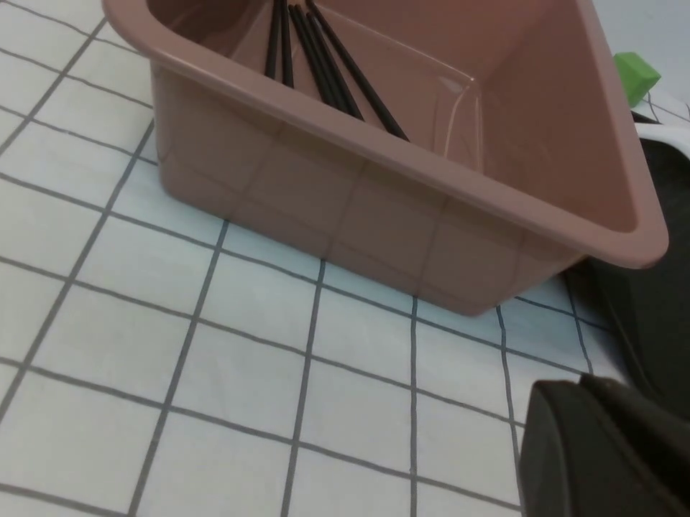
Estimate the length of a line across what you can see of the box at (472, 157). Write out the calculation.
Real size ≈ 21.4 cm
Edge pixels: (158, 157), (645, 157)
Apparent size = 645 - 158 = 487 px
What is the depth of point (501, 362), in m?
0.302
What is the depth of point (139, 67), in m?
0.346
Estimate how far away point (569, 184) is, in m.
0.314
